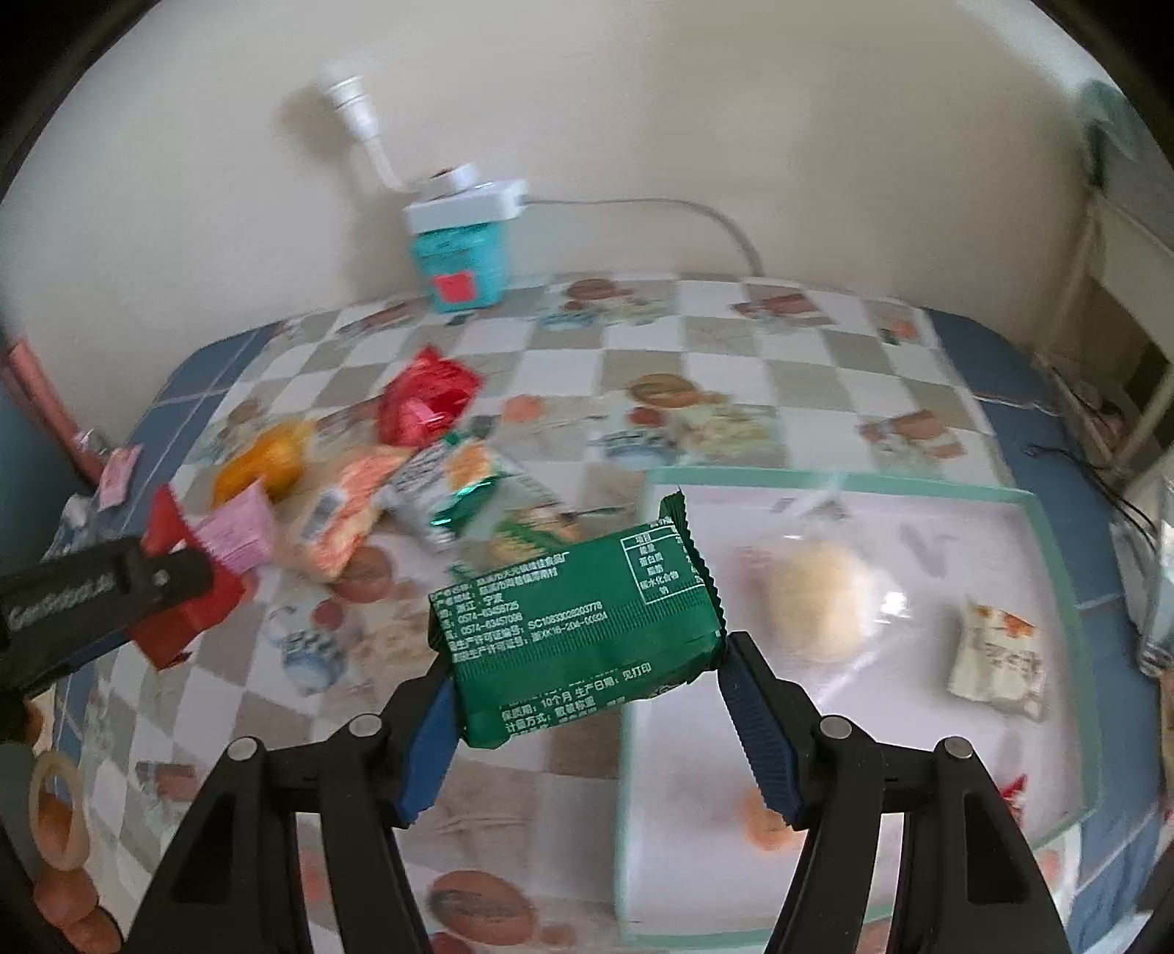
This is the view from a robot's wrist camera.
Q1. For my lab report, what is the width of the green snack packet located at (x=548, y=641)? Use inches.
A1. 1.5

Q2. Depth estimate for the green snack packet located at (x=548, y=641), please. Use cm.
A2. 10.0

